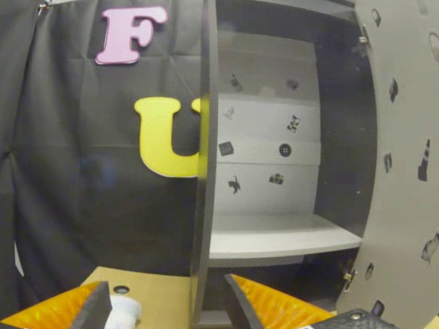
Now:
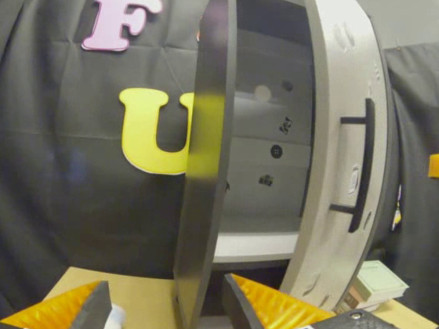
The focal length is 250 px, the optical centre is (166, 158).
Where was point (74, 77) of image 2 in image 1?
[92, 91]
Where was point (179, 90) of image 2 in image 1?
[191, 96]
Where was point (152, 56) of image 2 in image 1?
[162, 65]
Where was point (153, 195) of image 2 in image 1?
[173, 198]
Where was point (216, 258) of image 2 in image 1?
[215, 256]
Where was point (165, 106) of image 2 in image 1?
[177, 112]
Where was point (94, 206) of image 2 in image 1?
[118, 209]
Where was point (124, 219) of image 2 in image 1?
[146, 221]
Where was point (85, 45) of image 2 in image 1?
[98, 59]
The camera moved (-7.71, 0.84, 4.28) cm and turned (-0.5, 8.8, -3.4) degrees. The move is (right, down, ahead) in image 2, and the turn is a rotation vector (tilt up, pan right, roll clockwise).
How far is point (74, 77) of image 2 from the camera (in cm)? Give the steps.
Match in image 1: (92, 91)
Lens distortion: too large to triangulate
Estimated depth ≈ 80.9 cm
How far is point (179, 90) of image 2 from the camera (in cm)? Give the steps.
Match in image 1: (191, 96)
Lens distortion: too large to triangulate
Estimated depth ≈ 84.2 cm
